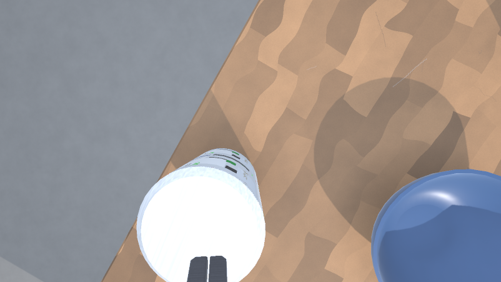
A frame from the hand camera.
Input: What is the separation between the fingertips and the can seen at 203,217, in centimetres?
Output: I estimate 2.4 cm.
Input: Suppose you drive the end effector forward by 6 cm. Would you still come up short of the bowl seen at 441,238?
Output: yes
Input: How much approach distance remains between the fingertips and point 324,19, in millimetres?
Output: Estimated 187 mm.
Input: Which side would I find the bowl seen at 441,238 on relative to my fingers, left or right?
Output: For the bowl seen at 441,238, it's right.
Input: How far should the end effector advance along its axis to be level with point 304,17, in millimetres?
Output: About 189 mm.
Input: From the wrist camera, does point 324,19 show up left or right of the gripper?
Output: Should be right.
